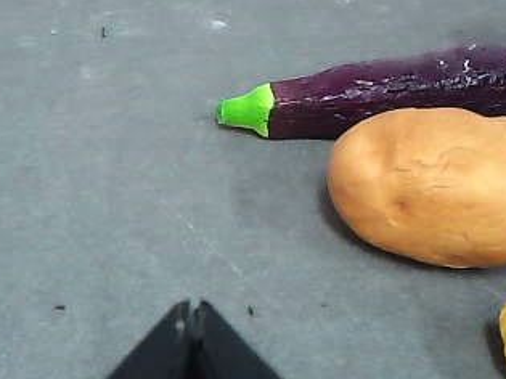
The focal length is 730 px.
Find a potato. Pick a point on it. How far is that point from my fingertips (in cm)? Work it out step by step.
Where the fingertips would meet: at (191, 325), depth ≈ 13.3 cm
Potato: at (442, 185), depth ≈ 26.4 cm
Forward = object depth - fingertip depth = 26.4 - 13.3 = 13.1 cm
Right of the fingertips ≈ 9.1 cm
Down from the fingertips ≈ -2.4 cm
Distance = sqrt(forward^2 + right^2 + down^2) = sqrt(13.1^2 + 9.1^2 + (-2.4)^2) = 16.1 cm
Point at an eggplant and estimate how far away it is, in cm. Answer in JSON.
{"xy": [481, 79], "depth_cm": 36.0}
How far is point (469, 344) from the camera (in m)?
0.264
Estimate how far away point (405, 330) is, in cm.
26.9
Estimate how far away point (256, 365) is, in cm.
10.4
